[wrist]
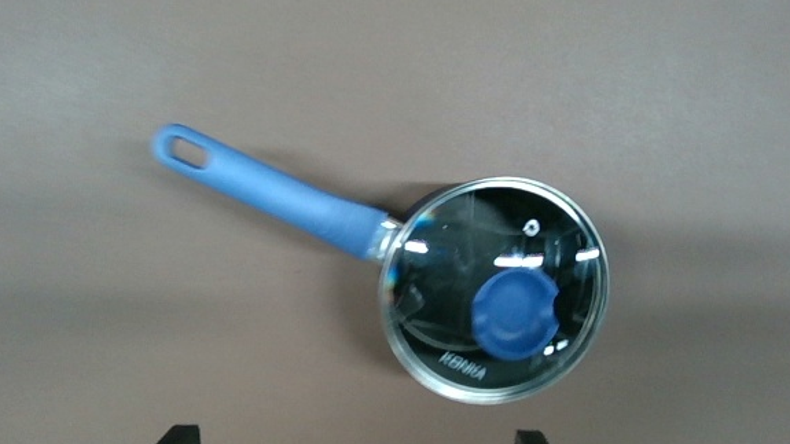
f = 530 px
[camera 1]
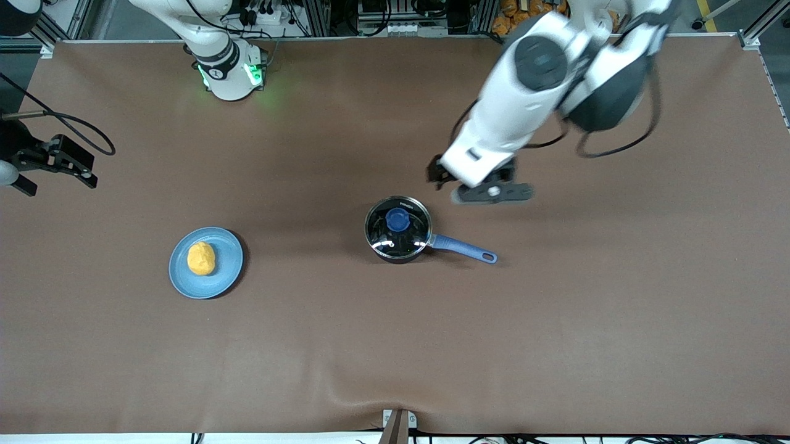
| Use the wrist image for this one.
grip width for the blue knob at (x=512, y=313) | 0.055 m |
